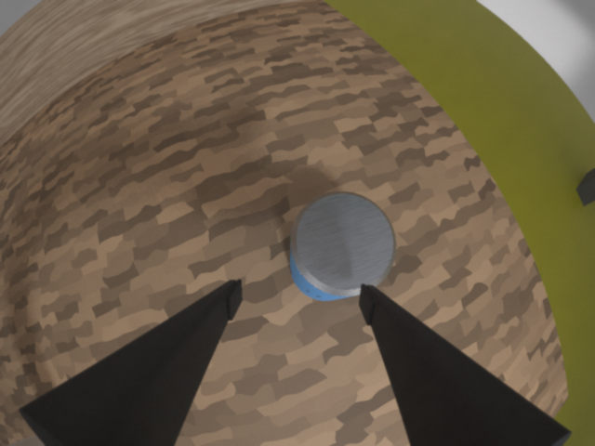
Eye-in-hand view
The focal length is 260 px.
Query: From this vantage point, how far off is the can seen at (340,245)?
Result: 6in
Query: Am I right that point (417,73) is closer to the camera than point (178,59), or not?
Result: no
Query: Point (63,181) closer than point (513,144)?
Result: yes
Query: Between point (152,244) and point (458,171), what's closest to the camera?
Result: point (152,244)
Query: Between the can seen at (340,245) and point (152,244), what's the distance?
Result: 9in
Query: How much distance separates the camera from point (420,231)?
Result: 11in
